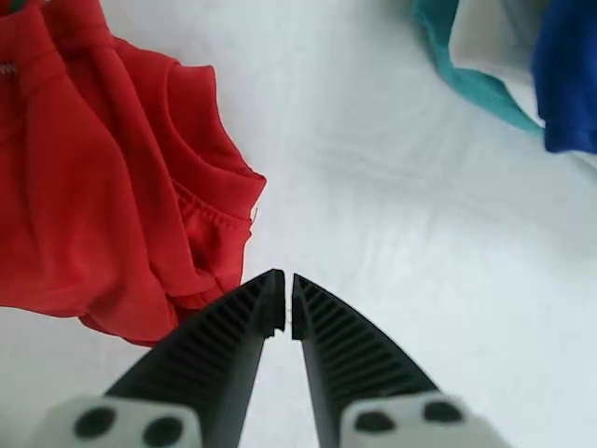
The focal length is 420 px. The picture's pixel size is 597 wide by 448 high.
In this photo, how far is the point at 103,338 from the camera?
0.597 ft

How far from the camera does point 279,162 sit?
0.171 meters

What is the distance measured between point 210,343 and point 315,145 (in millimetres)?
97

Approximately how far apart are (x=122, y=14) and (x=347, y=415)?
0.151 meters

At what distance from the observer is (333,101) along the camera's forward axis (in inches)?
6.56

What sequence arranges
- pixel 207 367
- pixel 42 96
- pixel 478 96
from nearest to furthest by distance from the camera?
pixel 207 367
pixel 42 96
pixel 478 96

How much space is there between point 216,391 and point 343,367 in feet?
0.088

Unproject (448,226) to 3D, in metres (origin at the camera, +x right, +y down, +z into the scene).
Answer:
(0.067, 0.004, 0.184)

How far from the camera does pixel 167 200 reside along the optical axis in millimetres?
128

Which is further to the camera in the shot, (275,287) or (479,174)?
(479,174)

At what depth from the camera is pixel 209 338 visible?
0.100 metres

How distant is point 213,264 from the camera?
0.144 meters

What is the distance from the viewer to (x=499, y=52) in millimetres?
130

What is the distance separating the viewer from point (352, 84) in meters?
0.166

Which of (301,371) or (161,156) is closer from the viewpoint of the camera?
(161,156)

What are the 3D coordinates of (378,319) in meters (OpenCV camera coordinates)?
(0.039, 0.046, 0.193)

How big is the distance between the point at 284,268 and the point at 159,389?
0.102 m

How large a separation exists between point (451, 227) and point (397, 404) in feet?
0.398

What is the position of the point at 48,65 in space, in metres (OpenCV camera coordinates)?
(-0.066, -0.041, 0.115)

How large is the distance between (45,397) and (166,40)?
0.523ft

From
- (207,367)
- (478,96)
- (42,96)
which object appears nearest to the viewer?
(207,367)

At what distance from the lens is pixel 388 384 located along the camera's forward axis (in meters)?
0.085
